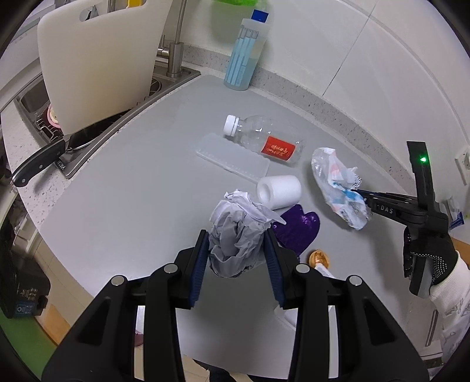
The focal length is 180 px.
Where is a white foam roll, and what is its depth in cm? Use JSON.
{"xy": [278, 191], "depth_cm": 21.5}
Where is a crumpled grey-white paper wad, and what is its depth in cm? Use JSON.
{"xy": [236, 235], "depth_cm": 11.2}
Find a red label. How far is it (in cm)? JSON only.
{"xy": [279, 148], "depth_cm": 25.8}
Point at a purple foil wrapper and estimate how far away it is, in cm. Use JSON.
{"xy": [298, 229], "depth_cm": 21.1}
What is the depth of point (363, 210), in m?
0.212
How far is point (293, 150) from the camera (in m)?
0.258
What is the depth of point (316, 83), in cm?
35.8
